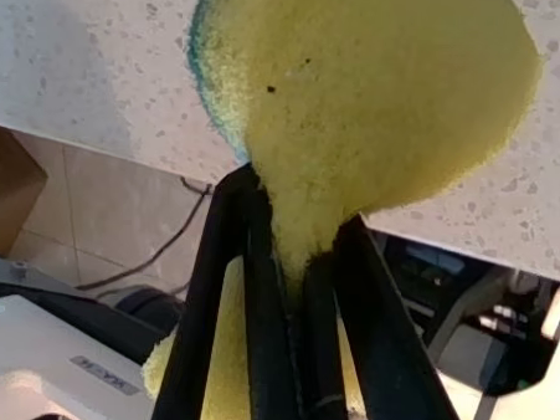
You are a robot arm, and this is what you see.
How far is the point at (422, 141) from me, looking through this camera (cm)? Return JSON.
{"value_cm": 13.0}

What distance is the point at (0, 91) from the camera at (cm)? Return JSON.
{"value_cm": 35.2}

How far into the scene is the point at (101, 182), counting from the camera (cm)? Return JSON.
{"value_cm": 159.8}

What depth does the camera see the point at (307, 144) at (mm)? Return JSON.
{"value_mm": 125}

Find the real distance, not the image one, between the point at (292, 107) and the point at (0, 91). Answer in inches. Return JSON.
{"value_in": 10.4}

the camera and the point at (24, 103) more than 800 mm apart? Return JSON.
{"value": false}

